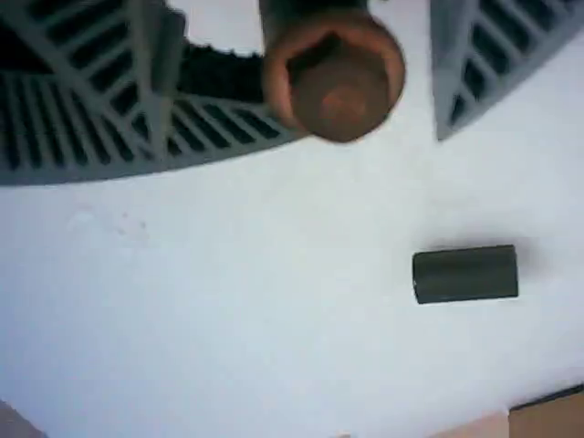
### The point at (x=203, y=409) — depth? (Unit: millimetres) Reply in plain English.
The point at (x=203, y=409) is at a depth of 215 mm.

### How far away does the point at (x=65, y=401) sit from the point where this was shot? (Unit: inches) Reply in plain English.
The point at (x=65, y=401) sits 8.1 in from the camera.

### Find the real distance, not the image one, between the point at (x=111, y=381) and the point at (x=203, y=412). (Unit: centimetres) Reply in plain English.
A string stretched from the point at (x=111, y=381) to the point at (x=203, y=412) would measure 5.0 cm.

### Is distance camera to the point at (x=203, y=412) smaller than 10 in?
yes

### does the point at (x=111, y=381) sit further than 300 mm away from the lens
no

